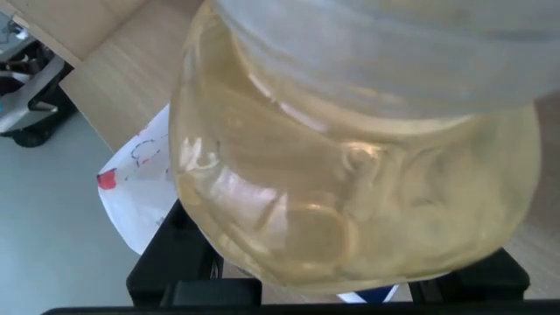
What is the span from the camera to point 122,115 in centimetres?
47.1

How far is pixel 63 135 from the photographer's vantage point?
5.057 ft

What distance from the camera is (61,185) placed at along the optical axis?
1.394m

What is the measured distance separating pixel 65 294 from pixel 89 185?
47.6 cm

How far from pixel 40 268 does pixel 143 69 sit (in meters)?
1.243

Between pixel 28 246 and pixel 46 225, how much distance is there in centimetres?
11.1

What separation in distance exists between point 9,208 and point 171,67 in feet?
5.004

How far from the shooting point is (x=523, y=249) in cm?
26.3

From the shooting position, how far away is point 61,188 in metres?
1.387

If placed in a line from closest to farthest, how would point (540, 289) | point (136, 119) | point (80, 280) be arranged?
point (540, 289)
point (136, 119)
point (80, 280)

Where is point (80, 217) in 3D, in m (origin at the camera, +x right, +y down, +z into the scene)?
(-0.912, 0.283, 1.293)

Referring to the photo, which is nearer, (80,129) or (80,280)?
(80,280)

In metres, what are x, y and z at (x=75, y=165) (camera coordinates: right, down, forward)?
(-1.031, 0.052, 1.431)

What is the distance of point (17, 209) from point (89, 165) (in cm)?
40.6

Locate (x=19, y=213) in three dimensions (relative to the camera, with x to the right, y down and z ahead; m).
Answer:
(-1.267, 0.281, 1.377)

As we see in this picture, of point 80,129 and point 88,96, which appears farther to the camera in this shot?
point 80,129

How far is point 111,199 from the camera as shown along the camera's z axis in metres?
0.304

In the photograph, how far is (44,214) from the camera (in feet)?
4.403

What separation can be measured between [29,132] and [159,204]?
5.251 feet

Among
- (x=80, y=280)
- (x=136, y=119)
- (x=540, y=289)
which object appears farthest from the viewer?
(x=80, y=280)

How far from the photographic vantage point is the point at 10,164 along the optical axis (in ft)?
5.011

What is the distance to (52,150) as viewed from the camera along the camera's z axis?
1.511 metres

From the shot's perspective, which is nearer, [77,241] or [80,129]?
[77,241]
